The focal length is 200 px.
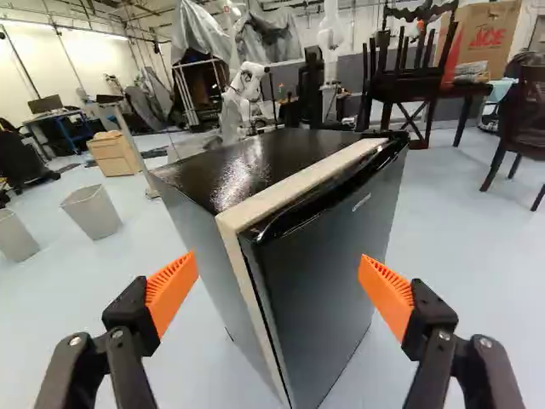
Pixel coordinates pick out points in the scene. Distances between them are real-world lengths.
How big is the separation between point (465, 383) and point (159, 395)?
104.7cm

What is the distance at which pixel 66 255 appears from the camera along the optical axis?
158.4cm

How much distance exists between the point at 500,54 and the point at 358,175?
2.709 metres

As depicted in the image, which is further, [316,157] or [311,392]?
[311,392]

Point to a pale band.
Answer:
(295, 184)

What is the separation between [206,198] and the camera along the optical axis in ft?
1.041

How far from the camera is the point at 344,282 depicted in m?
0.456

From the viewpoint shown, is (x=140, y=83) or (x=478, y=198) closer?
(x=478, y=198)

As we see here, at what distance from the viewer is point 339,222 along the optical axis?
0.339m

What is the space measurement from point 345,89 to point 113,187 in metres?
3.588

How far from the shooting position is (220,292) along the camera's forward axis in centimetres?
50.6

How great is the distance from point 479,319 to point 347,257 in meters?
0.905

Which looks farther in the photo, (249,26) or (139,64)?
(139,64)

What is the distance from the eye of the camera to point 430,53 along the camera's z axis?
1.802m

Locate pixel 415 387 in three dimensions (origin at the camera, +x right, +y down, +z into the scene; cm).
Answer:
(5.5, 7.1, 8.0)

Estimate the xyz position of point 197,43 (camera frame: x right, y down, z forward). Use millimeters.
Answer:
(-1659, -3328, 3967)

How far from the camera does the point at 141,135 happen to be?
638.2cm

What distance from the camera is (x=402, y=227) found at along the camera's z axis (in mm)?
1402
